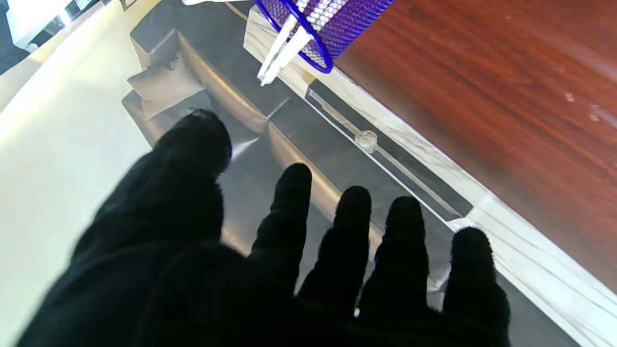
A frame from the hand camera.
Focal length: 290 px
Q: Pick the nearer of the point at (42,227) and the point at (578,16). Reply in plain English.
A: The nearer one is the point at (578,16).
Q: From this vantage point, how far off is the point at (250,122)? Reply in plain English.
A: Its depth is about 62.6cm.
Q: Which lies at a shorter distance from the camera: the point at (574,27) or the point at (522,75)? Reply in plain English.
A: That's the point at (574,27).
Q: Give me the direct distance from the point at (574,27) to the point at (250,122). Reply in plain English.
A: Around 54.7cm.
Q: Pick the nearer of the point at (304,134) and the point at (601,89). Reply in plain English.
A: Pretty sure it's the point at (601,89).
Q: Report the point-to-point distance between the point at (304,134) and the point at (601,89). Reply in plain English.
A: Roughly 46.8cm in a straight line.
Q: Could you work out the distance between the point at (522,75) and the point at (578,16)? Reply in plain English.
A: That's roughly 6.5cm.
